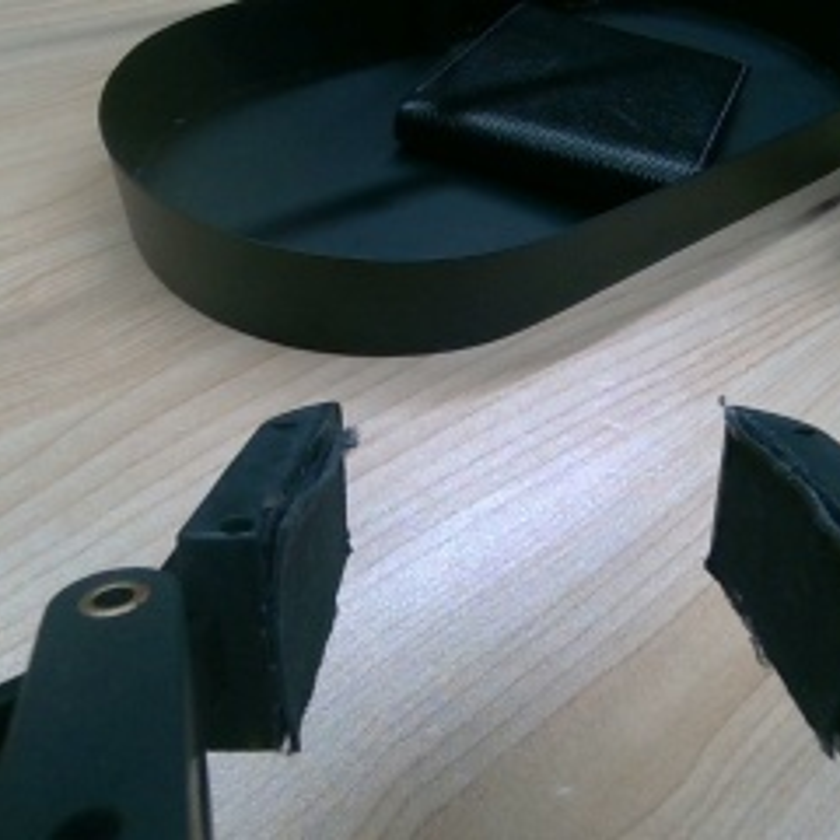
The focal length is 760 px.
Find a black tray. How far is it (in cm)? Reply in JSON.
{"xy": [467, 260], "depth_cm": 17.7}
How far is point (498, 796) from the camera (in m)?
0.128
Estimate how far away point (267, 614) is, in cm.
7.2
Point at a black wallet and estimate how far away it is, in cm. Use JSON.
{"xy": [575, 106], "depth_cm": 24.5}
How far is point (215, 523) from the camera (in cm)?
7.2
